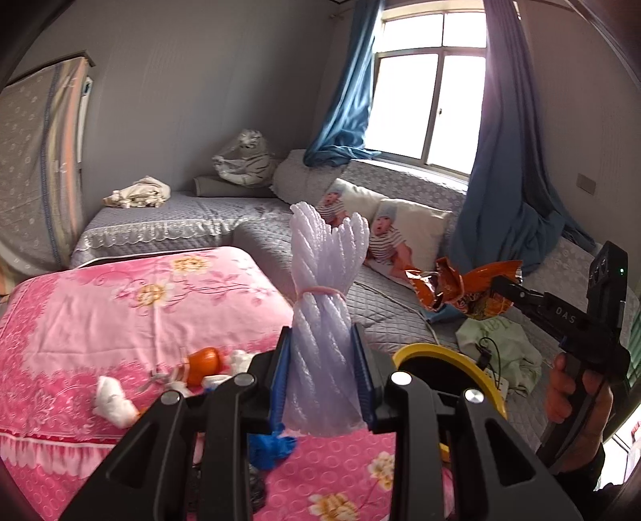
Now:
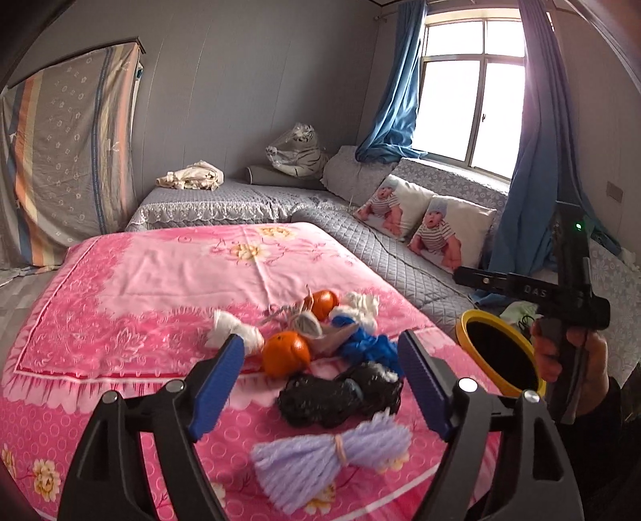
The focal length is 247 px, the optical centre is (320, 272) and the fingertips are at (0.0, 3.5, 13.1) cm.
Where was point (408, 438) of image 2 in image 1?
out of view
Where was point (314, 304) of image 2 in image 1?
[191, 369]
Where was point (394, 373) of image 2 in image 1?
[251, 470]
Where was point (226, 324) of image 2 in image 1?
[106, 393]
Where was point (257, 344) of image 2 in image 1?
[129, 416]
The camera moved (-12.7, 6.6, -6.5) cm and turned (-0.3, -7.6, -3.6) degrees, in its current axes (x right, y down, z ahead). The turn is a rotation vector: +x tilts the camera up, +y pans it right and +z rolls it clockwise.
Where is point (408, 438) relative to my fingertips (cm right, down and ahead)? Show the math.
In image 1: out of view, so can't triangulate
Estimated depth ~ 16.1 cm
Right of the camera ~ 7.3 cm
Down from the camera ~ 13.7 cm
Offset = (right, down, depth) - fingertips = (7.3, 13.7, 16.1) - (0.0, 3.5, 13.1) = (7.3, 10.2, 3.0) cm
If I closed now, would that point be between the fingertips? no
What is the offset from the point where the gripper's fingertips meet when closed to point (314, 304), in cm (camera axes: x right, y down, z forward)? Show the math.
In image 1: (191, 369)
Lens distortion: too large to triangulate
Estimated depth ~ 35.3 cm
Right of the camera = (x - centre x) * depth / focal length = (314 - 320) * 35.3 / 247 = -0.9 cm
Down from the camera = (y - centre y) * depth / focal length = (304 - 272) * 35.3 / 247 = 4.6 cm
Offset = (right, down, depth) - fingertips = (-0.9, 4.6, 35.3) - (0.0, 3.5, 13.1) = (-0.9, 1.1, 22.2) cm
If I closed now, would that point be between the fingertips? no
